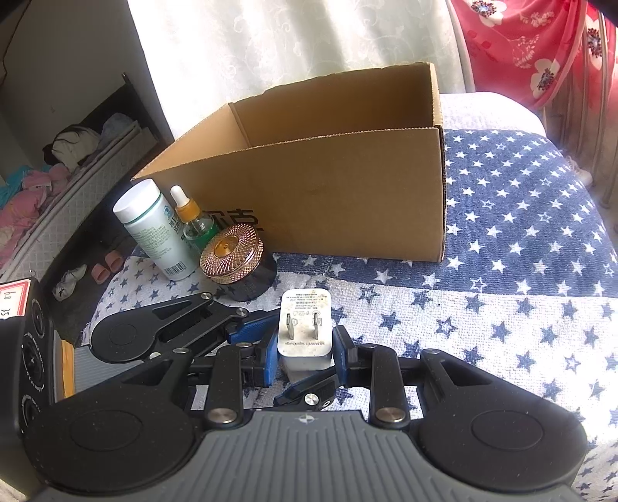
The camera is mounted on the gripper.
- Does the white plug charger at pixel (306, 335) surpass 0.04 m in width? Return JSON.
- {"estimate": false}
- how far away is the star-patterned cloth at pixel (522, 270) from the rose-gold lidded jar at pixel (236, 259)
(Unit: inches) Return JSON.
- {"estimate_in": 8.8}
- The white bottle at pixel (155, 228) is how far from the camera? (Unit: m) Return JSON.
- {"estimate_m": 0.246}
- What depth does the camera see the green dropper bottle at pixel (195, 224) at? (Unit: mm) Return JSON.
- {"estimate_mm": 248}
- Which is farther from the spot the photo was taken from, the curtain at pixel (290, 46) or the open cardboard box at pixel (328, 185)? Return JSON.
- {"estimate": "curtain"}
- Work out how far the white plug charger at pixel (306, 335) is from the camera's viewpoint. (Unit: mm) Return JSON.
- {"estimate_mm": 118}
